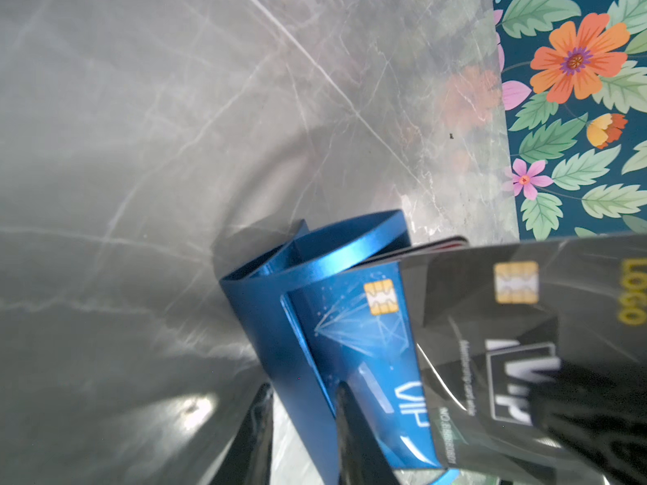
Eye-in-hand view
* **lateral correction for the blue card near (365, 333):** Right.
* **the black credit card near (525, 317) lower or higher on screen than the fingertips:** Higher.
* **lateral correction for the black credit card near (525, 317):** Right.
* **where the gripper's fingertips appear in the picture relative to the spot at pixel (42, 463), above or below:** Above.
